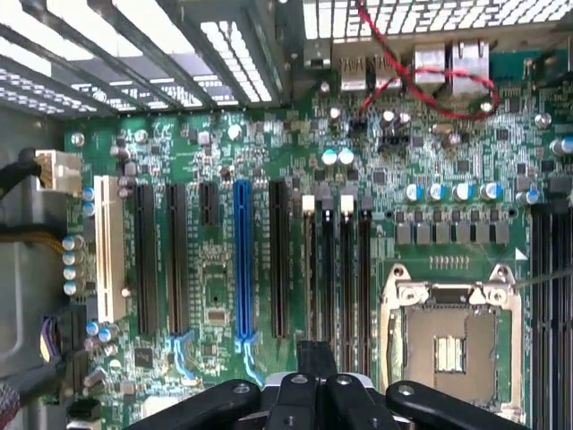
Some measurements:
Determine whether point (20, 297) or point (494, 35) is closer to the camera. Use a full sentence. Of point (20, 297) and point (494, 35), the one in front from the camera's view is point (494, 35).
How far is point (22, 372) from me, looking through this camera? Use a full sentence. In this image, the depth of point (22, 372) is roughly 15.9 cm.
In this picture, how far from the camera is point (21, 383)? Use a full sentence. The distance from the camera to point (21, 383) is 15.4 cm.
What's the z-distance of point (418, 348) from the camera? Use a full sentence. Looking through the camera, point (418, 348) is about 19.9 cm away.
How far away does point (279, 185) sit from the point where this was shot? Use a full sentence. The camera's distance to point (279, 185) comes out to 19.8 cm.
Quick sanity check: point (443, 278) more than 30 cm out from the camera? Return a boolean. False
